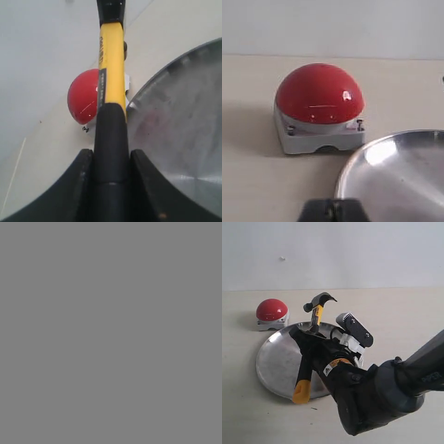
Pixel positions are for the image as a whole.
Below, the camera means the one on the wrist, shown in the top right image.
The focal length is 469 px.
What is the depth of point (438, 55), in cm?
71.8
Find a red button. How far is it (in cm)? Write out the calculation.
Location: (319, 94)
Opposite edges: (273, 111), (365, 104)
Size in the image = √((365 - 273)² + (111 - 104)²) = 92 px
Real size ≈ 9.4 cm
Distance from the camera = focal length × real size / size in the image = 469 × 9.4 / 92 = 47.9 cm
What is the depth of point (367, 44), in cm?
67.9
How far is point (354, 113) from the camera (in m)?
0.47
